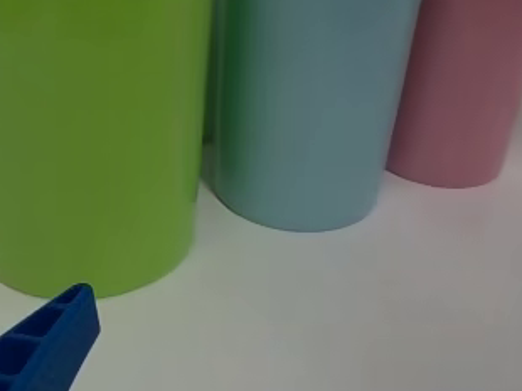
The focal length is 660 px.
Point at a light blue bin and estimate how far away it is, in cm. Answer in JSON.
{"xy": [312, 49], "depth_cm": 44.6}
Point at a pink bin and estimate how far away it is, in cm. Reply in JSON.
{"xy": [484, 12], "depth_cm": 53.3}
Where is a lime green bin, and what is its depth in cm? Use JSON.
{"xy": [81, 76], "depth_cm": 35.3}
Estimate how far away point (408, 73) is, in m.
0.566
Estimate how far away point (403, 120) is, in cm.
59.0
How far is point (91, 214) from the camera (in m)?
0.390
